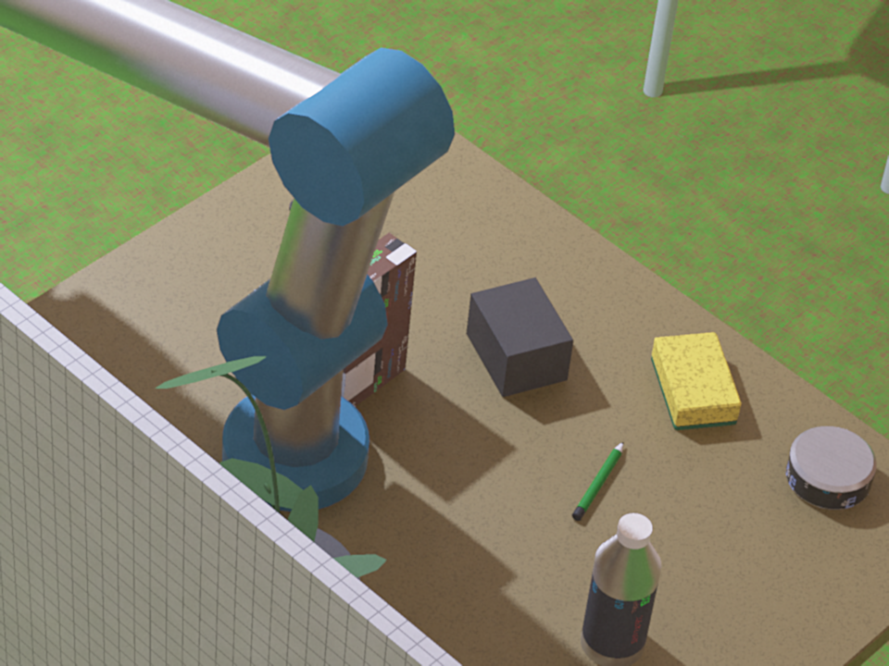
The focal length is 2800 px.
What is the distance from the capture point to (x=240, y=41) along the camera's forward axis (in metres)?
2.422

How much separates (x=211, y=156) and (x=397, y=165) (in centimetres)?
165.3

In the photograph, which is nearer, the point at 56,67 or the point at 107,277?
the point at 107,277

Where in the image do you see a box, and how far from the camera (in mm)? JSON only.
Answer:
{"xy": [519, 337], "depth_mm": 2778}

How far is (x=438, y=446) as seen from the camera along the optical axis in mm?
2752

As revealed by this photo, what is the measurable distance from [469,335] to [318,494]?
282 millimetres

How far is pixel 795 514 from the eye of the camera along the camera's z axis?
2725 millimetres

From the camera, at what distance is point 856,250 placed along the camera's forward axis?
12.880ft

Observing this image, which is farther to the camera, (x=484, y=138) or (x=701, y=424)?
(x=484, y=138)

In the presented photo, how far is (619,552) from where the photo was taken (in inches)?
97.95

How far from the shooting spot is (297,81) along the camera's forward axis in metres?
2.370

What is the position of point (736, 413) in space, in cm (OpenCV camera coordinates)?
(29.1, 8.1, 278.7)

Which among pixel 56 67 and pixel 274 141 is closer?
pixel 274 141

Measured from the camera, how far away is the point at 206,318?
284.7cm

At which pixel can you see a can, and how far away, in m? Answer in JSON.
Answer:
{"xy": [831, 467], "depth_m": 2.724}

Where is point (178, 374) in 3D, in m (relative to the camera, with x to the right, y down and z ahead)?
(-0.266, 0.041, 2.792)

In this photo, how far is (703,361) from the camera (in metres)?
2.814

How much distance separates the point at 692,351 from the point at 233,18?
1538 millimetres

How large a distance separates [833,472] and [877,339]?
1115mm
